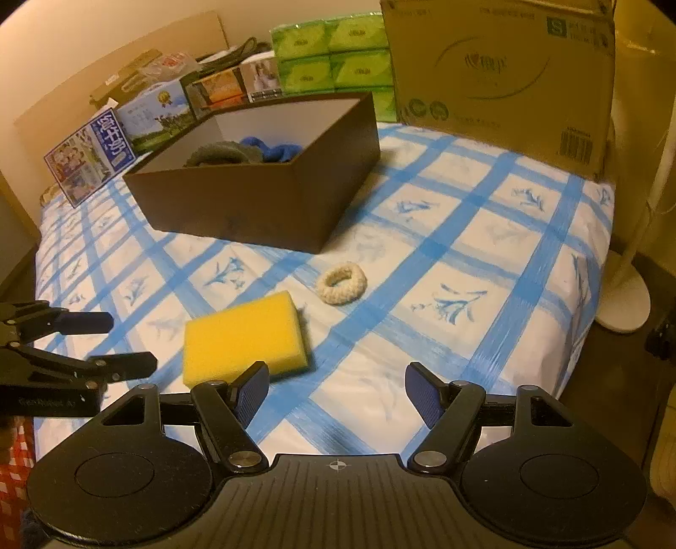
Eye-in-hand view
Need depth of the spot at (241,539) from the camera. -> Around 3.6cm.
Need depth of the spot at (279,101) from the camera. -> Around 46.6cm.
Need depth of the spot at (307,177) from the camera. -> Around 29.9cm.
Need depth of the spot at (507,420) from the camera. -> Around 8.2cm.
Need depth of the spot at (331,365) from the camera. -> Around 26.5cm.
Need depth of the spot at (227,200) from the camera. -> Around 34.3cm.
